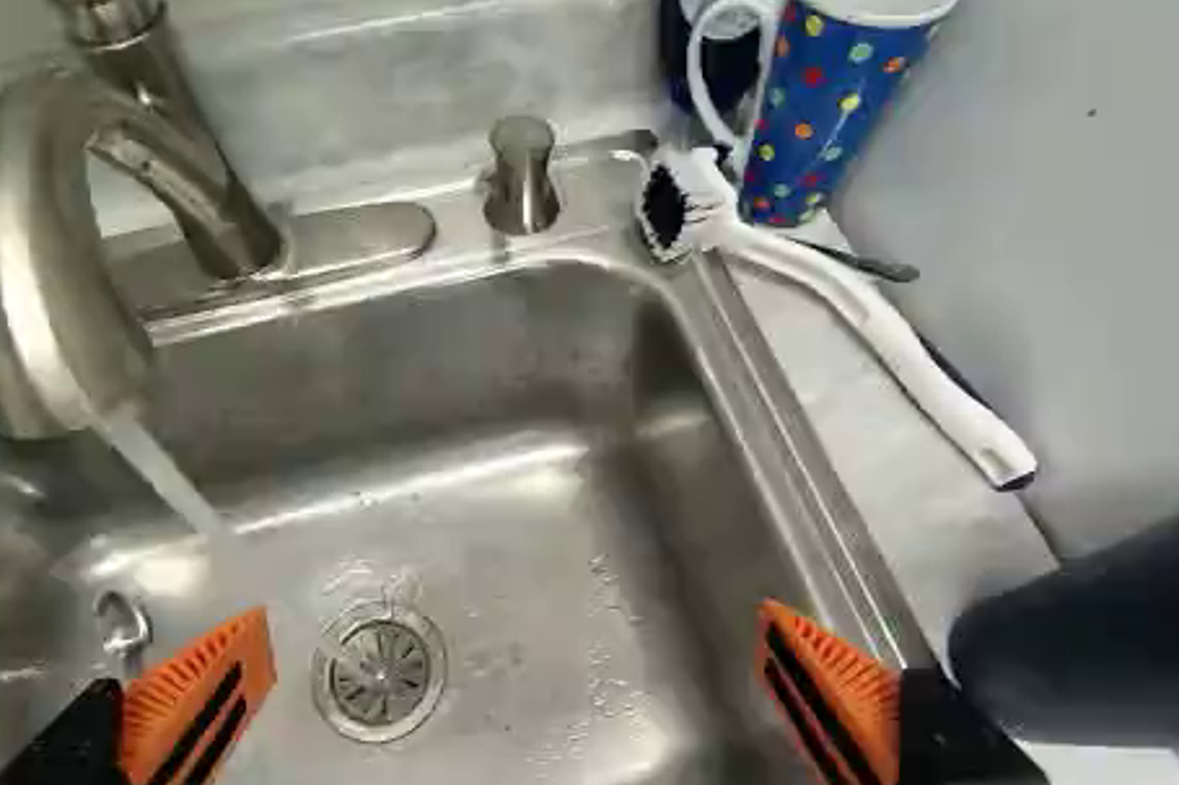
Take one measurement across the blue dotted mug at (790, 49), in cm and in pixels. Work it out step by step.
True size: about 10.8 cm
Opposite edges: (716, 0), (880, 110)
Size in the image = sqrt((880 - 716)^2 + (110 - 0)^2) = 197 px
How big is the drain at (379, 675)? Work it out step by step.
True size: about 11.1 cm
Opposite edges: (379, 604), (379, 742)
Size in the image = 742 - 604 = 138 px
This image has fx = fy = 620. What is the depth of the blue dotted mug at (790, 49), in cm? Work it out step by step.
Depth = focal length * true size / size in the image = 620 * 10.8 / 197 = 34.0 cm
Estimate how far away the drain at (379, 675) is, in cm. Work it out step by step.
Depth = focal length * true size / size in the image = 620 * 11.1 / 138 = 49.9 cm
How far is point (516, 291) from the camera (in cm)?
44.0
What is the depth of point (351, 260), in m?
0.41
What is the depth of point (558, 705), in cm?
50.4
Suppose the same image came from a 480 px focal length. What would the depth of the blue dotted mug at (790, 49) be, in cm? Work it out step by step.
Depth = focal length * true size / size in the image = 480 * 10.8 / 197 = 26.3 cm
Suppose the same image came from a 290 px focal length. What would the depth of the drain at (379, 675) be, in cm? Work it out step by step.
Depth = focal length * true size / size in the image = 290 * 11.1 / 138 = 23.3 cm
